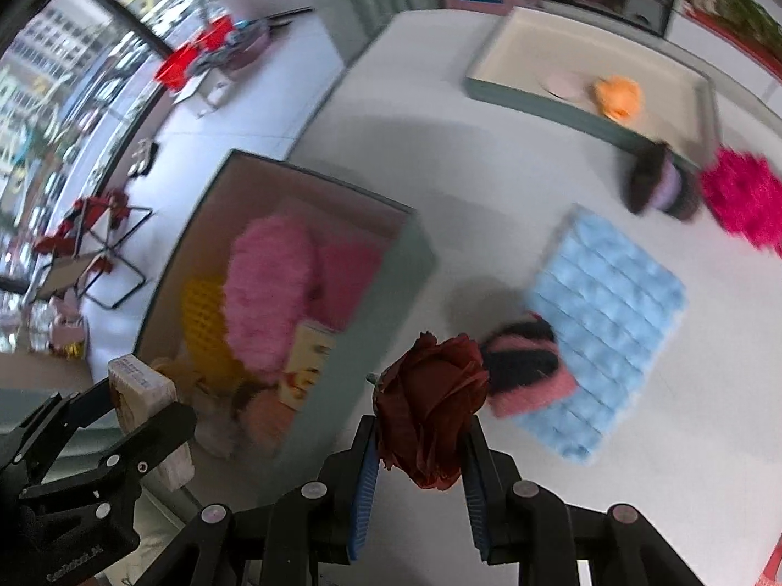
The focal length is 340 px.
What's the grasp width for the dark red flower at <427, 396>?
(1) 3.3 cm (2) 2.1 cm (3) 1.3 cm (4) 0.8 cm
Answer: 1
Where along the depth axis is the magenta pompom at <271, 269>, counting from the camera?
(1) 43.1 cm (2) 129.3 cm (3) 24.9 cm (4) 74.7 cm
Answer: 3
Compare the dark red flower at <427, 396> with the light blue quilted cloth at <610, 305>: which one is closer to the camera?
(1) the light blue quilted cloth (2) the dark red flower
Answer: 2
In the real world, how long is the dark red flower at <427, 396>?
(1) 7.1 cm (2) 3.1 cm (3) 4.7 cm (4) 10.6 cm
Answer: 3
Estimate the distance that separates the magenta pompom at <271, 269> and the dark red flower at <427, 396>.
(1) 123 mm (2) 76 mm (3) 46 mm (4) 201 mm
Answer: 4
